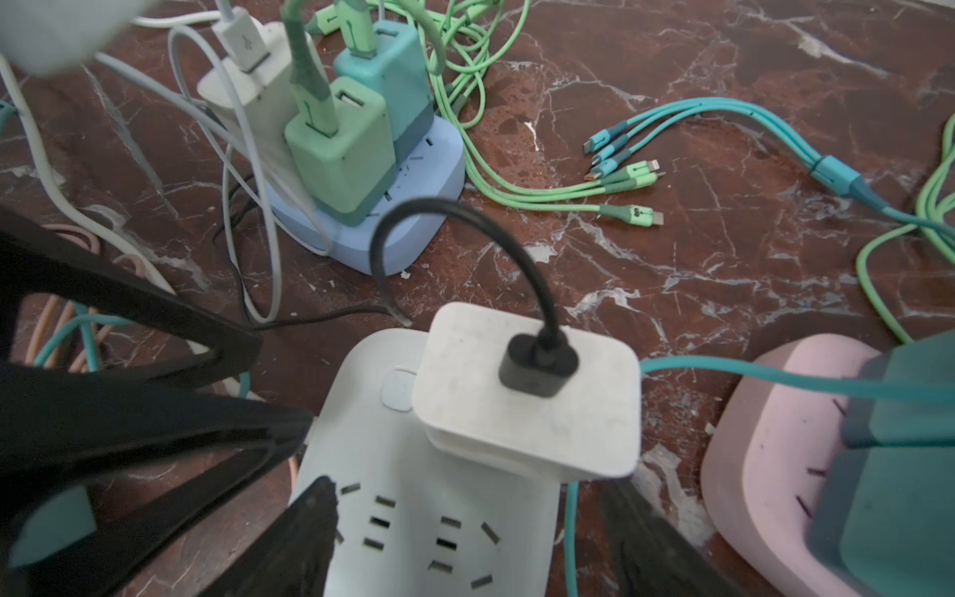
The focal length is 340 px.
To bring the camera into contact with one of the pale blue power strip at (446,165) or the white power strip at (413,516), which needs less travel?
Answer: the white power strip
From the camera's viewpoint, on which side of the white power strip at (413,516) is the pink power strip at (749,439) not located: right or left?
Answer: left
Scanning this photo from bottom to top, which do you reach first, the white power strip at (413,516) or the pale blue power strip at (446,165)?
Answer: the white power strip
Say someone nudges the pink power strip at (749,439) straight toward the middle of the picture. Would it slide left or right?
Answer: left
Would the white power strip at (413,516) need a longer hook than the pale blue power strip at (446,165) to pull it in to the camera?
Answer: no
